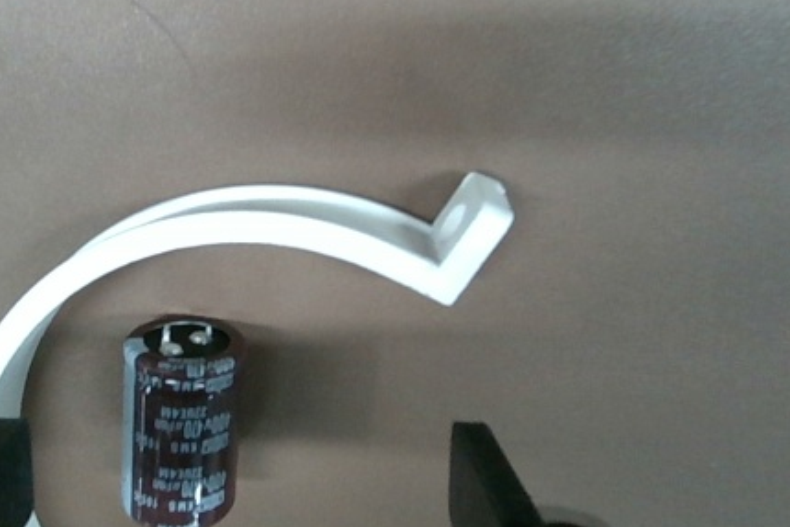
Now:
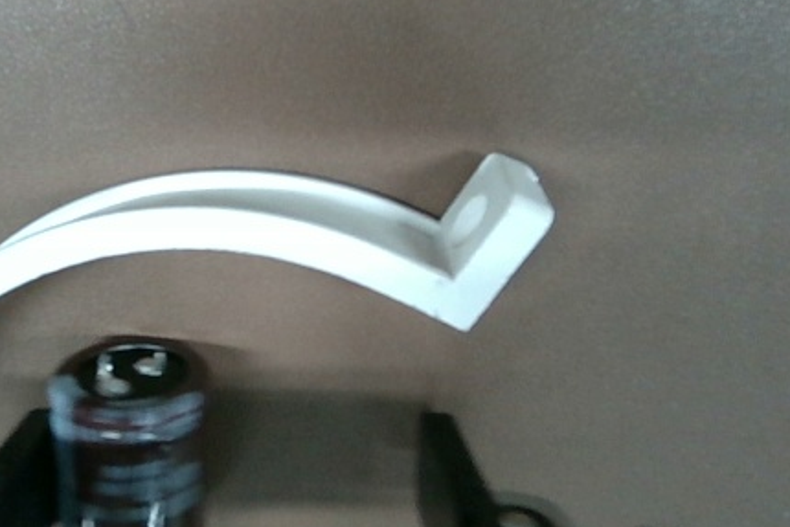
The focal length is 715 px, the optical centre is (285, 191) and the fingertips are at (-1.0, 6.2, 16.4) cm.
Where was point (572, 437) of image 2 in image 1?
[537, 396]
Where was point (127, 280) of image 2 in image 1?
[187, 270]
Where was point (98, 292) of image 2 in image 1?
[164, 280]
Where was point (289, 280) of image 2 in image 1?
[313, 266]
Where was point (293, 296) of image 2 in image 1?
[315, 282]
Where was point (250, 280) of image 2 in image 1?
[283, 268]
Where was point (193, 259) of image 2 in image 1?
[239, 253]
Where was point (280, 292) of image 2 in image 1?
[305, 279]
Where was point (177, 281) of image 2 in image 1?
[226, 271]
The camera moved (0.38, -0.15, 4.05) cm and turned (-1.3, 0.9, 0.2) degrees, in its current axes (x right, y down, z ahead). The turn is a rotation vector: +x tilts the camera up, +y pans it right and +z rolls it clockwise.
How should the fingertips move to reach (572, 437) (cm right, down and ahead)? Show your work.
In image 1: (537, 396)
Lens distortion: small
Without the rotation = (537, 396) rotated by (1.3, -0.9, -0.2) degrees = (524, 377)
Parallax in y = 377 - 437 = -60 px
Pixels from centre = 377 - 191 = 186 px
Depth = (focal length * move down - pixels from centre * move ahead) / parallax = (715 * (-0.15) - 186 * 4.05) / (-60) = (-107.25 - 753.3) / (-60) = -860.55 / (-60) = 14.3 cm
Right of the camera = (x - centre x) * depth / focal length = (572 - 285) * 14.3 / 715 = 5.7 cm
Down from the camera = (y - centre y) * depth / focal length = (437 - 191) * 14.3 / 715 = 4.9 cm
From the fingertips = (right, down, depth) - fingertips = (5.7, 4.9, 14.3) - (-1.0, 6.2, 16.4) = (6.7, -1.3, -2.1) cm
Would closing now pinch that exact spot? no
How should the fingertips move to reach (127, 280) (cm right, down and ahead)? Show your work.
In image 1: (187, 270)
Lens distortion: small
Without the rotation = (187, 270) rotated by (1.3, -0.9, -0.2) degrees = (176, 254)
Parallax in x = 176 - 127 = 49 px
Pixels from centre = 176 - 285 = -109 px
Depth = (focal length * move right - pixels from centre * move ahead) / parallax = (715 * 0.38 - (-109) * 4.05) / 49 = (271.7 - (-441.45)) / 49 = 713.15 / 49 = 14.6 cm
Right of the camera = (x - centre x) * depth / focal length = (127 - 285) * 14.6 / 715 = -3.2 cm
Down from the camera = (y - centre y) * depth / focal length = (280 - 191) * 14.6 / 715 = 1.8 cm
From the fingertips = (right, down, depth) - fingertips = (-3.2, 1.8, 14.6) - (-1.0, 6.2, 16.4) = (-2.2, -4.4, -1.8) cm
Would closing now pinch that exact spot? no
